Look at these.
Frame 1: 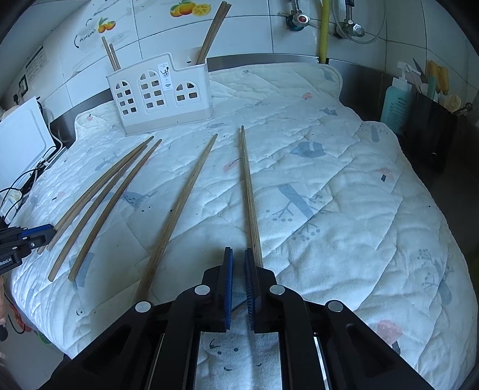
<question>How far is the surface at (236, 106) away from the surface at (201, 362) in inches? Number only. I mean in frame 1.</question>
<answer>15.9</answer>
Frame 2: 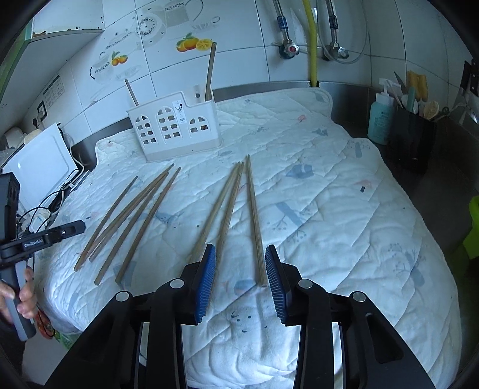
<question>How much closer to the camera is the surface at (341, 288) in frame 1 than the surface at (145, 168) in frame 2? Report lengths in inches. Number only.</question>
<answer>11.0</answer>
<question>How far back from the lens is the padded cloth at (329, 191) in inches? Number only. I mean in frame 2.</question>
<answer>8.7</answer>
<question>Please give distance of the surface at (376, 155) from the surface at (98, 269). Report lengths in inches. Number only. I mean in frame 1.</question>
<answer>13.1</answer>
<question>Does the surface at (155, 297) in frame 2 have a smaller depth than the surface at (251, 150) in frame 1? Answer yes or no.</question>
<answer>yes</answer>
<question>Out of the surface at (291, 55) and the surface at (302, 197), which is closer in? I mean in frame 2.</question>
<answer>surface at (302, 197)</answer>
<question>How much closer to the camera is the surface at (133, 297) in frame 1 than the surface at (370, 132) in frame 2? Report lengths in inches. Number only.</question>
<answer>9.1</answer>
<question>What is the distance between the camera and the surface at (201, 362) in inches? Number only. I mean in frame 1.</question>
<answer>2.9</answer>
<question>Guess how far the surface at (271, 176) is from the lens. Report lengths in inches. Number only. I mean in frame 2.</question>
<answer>10.6</answer>
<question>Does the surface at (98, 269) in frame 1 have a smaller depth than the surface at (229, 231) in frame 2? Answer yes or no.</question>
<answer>yes</answer>
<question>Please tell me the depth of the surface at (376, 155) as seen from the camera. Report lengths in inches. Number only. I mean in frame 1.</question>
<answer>7.8</answer>
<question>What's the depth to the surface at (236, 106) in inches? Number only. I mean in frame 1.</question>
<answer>14.5</answer>
